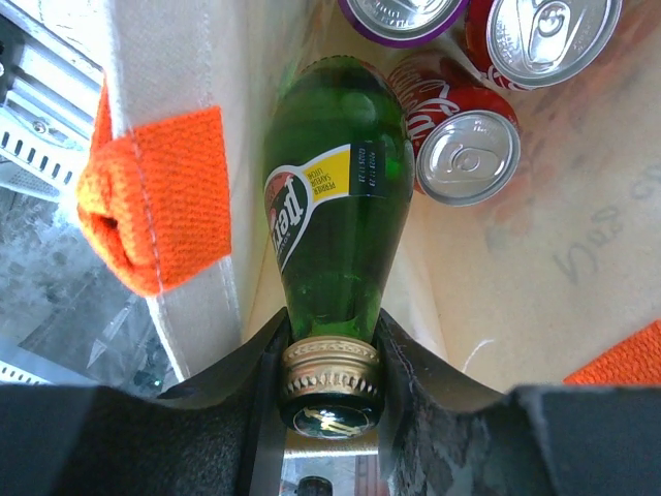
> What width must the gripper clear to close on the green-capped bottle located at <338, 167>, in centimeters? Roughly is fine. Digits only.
4
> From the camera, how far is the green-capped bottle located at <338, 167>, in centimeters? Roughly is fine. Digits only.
13
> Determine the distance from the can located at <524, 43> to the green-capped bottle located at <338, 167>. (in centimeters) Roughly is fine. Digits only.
12
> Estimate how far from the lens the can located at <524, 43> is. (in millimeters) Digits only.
179
